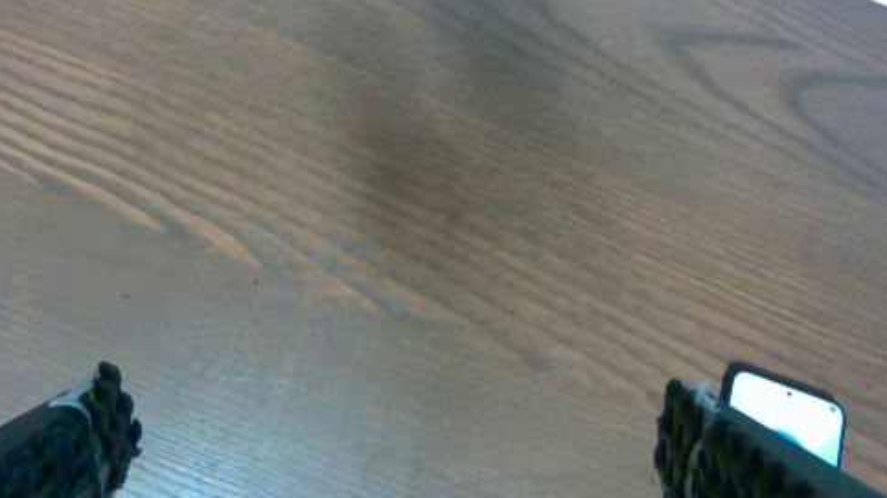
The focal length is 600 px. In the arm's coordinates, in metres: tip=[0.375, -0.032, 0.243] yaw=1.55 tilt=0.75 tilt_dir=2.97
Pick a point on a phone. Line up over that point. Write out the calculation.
Phone: pixel (786, 405)
Spot straight below the gripper: (333, 393)
Gap right in the image ≈ 0.270 m
Gap up in the image ≈ -0.005 m
Image right, in the arm's axes = (cos(yaw), sin(yaw)) = (cos(1.55), sin(1.55)) = (0.021, 1.000)
Image up, in the arm's axes = (-sin(yaw), cos(yaw)) = (-1.000, 0.021)
Move = gap right × image right + gap up × image up = 0.270 × (0.021, 1.000) + (-0.005) × (-1.000, 0.021) = (0.011, 0.270) m
Goal = tip + move = (0.375, -0.032) + (0.011, 0.270) = (0.386, 0.238) m
Distance to move = √(0.011² + 0.270²) = 0.270 m
Lined up already (within 0.02 m)? 0.270 ≥ 0.02, so no
